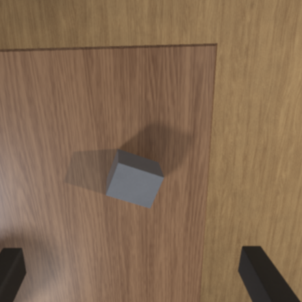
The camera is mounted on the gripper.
Where along the depth axis is the block at (134, 178), counting from the camera? Reply in plain English.
Maybe 21.9 cm.

In this picture, how far from the camera is pixel (291, 89)? Reply in plain English.
Roughly 98.8 cm from the viewpoint.

what depth is pixel (218, 108) at
Reply in plain English.
It's about 98.0 cm away.

Find the depth of pixel (221, 60). Reply in plain English.
I'd estimate 92.6 cm.

Is the distance from the camera to pixel (119, 65) smaller than the distance from the camera to pixel (265, 161)?
yep

How much is the distance from pixel (66, 31) to the block at (134, 178)? Reply in plain English.
Roughly 76.8 cm in a straight line.

Can you tell how far pixel (66, 31) is from the camera? Reply in plain English.
Somewhere near 84.0 cm.

